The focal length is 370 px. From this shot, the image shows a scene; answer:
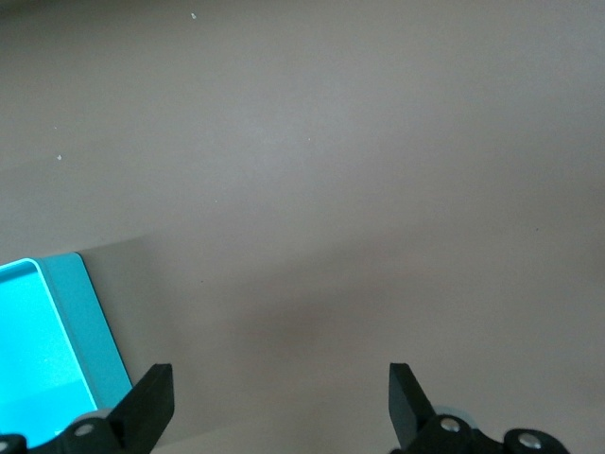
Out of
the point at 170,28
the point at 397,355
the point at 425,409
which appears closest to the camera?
the point at 425,409

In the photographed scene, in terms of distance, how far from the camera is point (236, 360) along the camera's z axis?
582 millimetres

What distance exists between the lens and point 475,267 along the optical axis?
0.568m

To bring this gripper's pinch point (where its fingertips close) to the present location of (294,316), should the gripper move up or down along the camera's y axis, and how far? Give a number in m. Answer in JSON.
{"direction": "down", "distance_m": 0.071}

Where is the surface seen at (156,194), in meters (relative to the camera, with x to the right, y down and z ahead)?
(-0.222, -0.055, 0.544)

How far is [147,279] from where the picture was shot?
56.1cm

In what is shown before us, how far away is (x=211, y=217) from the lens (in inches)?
21.66

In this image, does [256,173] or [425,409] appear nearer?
[425,409]

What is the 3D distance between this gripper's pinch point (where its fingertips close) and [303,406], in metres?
0.484

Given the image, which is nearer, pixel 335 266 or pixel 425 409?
pixel 425 409

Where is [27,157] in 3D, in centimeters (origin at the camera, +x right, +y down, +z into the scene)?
(-40.8, -10.8, 53.3)

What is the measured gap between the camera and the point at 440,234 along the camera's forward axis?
0.560 m

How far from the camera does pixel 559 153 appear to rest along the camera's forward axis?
548 millimetres

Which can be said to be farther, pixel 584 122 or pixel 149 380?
pixel 584 122

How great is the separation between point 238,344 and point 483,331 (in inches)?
15.39

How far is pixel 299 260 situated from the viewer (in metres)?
0.562

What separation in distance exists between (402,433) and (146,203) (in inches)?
20.09

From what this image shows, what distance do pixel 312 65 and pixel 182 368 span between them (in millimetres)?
504

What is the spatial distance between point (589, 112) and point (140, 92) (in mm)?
661

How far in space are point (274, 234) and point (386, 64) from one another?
0.295 m

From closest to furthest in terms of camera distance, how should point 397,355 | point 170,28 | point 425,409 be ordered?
point 425,409 → point 170,28 → point 397,355

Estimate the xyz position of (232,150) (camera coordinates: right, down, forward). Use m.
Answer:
(-0.108, -0.118, 0.538)

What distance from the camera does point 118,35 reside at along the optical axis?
51.3 centimetres

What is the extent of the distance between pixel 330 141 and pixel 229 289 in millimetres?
272

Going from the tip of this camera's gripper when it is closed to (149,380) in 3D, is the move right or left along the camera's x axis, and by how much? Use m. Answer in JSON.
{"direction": "left", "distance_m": 0.046}

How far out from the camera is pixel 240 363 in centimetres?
58.2

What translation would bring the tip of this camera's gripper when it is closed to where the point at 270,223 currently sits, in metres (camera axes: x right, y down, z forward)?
(-0.042, -0.073, 0.389)
